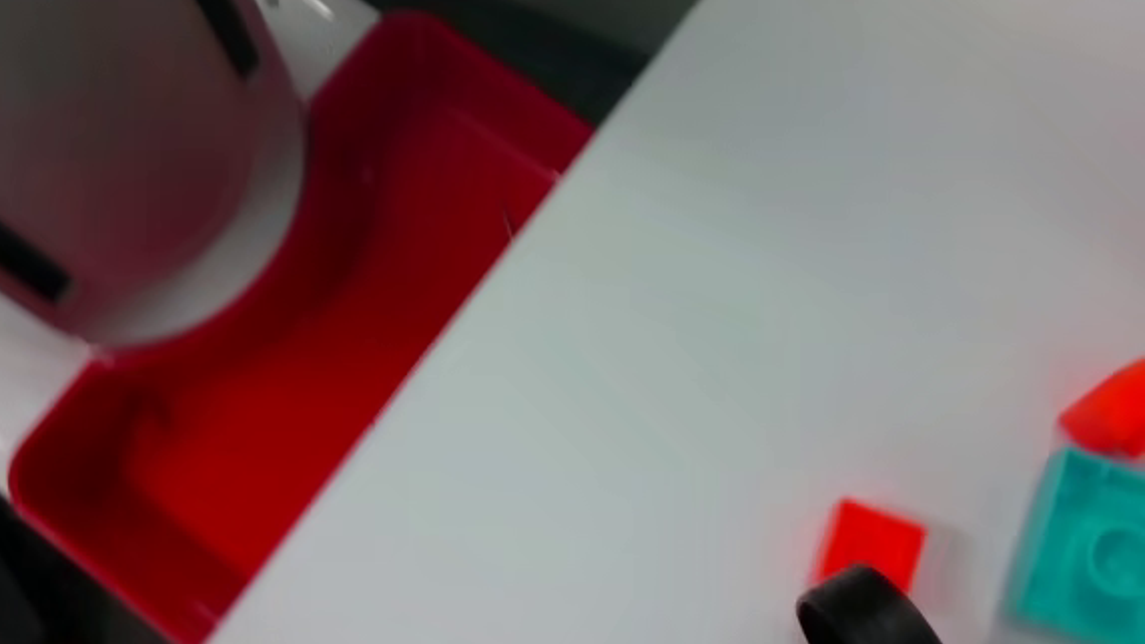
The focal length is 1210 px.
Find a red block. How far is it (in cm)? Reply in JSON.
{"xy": [869, 540], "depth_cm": 21.9}
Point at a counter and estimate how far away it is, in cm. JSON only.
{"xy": [704, 334], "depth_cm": 24.1}
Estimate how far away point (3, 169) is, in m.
0.54
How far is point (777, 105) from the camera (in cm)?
25.3
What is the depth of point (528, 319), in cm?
24.3
